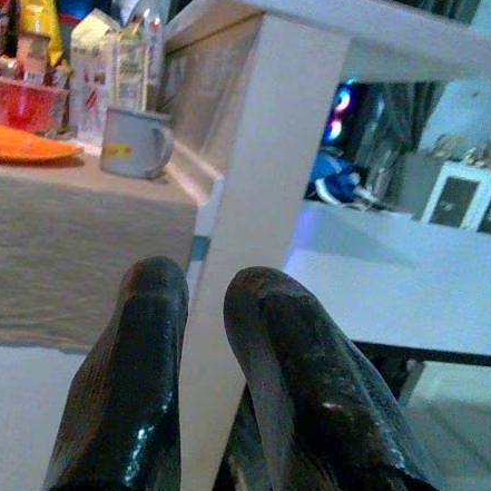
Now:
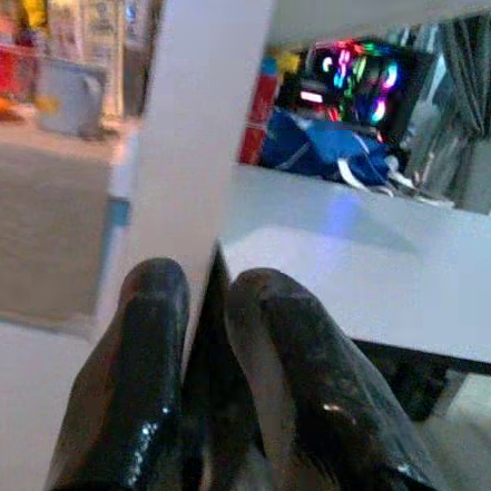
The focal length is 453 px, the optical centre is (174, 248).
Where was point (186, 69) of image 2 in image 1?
[265, 126]
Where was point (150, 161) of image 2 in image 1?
[230, 204]
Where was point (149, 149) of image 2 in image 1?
[230, 194]
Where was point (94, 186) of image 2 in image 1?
[182, 227]
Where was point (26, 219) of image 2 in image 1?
[116, 259]
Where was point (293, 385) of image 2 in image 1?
on the gripper
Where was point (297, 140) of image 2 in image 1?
hidden
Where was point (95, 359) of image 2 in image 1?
on the gripper
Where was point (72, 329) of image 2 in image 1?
hidden
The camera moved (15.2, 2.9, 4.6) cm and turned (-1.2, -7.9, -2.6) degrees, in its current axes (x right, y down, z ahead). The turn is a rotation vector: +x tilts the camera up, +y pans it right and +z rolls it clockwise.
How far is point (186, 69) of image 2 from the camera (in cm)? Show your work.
In image 1: (265, 126)
Lens distortion: small
Without the rotation = (265, 126) rotated by (1.2, 7.9, 2.6) degrees = (339, 117)
Disparity in x = 339 − 186 = 153 px
Pixels from centre = 339 − 174 = 165 px
Depth = (focal length × move right − pixels from centre × move ahead) ÷ disparity = (453 × 15.2 − 165 × 4.6) ÷ 153 = (6885.6 − 759) ÷ 153 = 6126.6 ÷ 153 = 40.0 cm
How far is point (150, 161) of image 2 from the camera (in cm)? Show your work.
In image 1: (230, 204)
Lens distortion: small
Without the rotation = (230, 204) rotated by (1.2, 7.9, 2.6) degrees = (297, 197)
Disparity in x = 297 − 150 = 147 px
Pixels from centre = 297 − 174 = 123 px
Depth = (focal length × move right − pixels from centre × move ahead) ÷ disparity = (453 × 15.2 − 123 × 4.6) ÷ 147 = (6885.6 − 565.8) ÷ 147 = 6319.8 ÷ 147 = 43.0 cm
